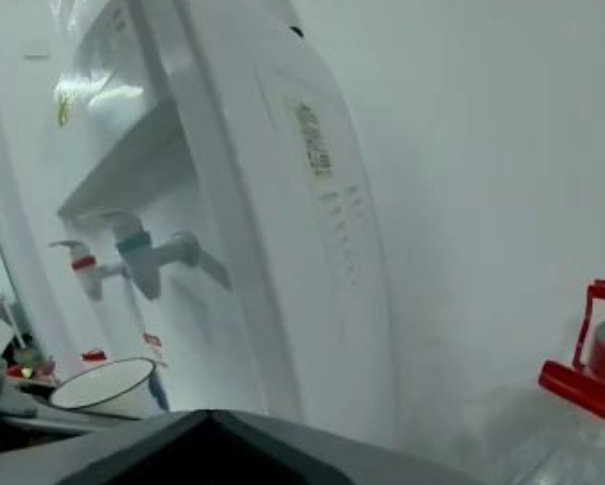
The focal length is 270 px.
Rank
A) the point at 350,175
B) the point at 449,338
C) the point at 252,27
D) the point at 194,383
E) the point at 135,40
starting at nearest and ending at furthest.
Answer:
the point at 135,40 → the point at 252,27 → the point at 194,383 → the point at 350,175 → the point at 449,338

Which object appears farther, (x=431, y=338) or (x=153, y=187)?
(x=431, y=338)

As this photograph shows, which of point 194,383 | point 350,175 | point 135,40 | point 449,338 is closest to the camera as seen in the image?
point 135,40

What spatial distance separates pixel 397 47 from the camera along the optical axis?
0.313 m

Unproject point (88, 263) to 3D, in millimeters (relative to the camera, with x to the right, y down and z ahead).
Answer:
(-200, 17, 204)

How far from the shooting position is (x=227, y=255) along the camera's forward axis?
145 millimetres

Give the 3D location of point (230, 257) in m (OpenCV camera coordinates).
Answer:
(-0.039, 0.008, 0.144)

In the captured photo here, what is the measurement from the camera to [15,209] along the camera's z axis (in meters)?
0.452

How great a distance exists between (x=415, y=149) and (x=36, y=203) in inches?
33.53

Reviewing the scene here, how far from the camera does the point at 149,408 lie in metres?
0.122

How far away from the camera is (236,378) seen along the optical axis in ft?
0.676

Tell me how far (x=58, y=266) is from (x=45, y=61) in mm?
690

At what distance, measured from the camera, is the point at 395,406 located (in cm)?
42.4

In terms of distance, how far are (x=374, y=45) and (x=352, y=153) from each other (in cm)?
14.8

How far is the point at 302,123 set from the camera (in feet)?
0.703

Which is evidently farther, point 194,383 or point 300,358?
point 194,383

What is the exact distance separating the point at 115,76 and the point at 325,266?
198mm

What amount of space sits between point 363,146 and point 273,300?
0.284m

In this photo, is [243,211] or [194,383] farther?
[194,383]

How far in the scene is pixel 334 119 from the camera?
29.3 centimetres

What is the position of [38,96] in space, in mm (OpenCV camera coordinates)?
(-744, -480, 518)

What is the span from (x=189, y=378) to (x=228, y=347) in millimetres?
88

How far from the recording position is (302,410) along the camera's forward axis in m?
0.158
